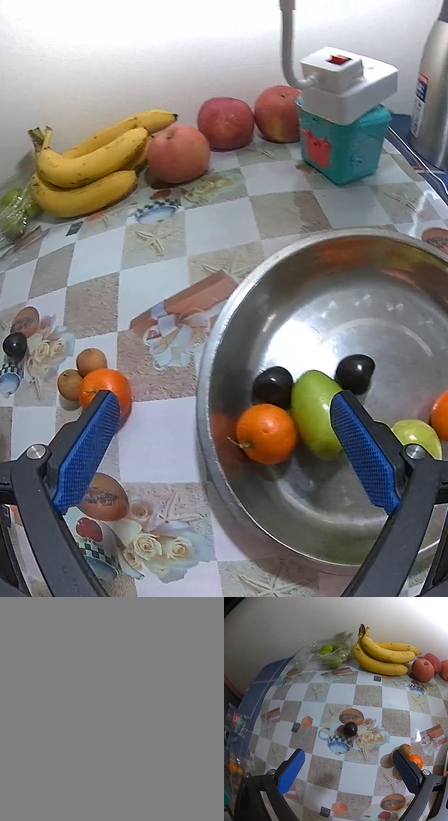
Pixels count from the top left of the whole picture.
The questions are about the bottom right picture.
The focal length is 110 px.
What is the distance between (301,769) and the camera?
188 mm

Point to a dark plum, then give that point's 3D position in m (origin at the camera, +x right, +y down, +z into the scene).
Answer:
[350, 728], at (0.026, 0.037, 0.191)

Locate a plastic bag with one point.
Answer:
(230,769)

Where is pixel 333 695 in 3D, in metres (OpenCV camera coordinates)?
(-0.006, -0.032, 0.260)

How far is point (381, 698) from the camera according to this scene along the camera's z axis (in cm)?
22.8

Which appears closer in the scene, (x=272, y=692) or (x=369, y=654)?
(x=369, y=654)

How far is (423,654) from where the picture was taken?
256 mm

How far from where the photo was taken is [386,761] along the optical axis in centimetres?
16.3

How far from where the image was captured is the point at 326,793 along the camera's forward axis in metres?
0.154

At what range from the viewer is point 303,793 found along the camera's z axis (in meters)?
0.160

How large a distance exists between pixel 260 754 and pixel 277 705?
0.512 ft

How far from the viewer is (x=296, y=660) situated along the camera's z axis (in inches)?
12.16

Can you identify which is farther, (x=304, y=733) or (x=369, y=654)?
(x=369, y=654)

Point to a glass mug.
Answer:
(235, 721)

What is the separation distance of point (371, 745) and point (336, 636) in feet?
1.262

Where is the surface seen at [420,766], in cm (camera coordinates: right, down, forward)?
(14.2, 9.5, 11.7)

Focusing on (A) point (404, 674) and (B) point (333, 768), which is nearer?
(B) point (333, 768)

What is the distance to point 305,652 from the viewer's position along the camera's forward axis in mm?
355

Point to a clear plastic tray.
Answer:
(332,652)

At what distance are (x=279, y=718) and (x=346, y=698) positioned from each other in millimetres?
191

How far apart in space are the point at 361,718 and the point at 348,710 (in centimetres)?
3.5
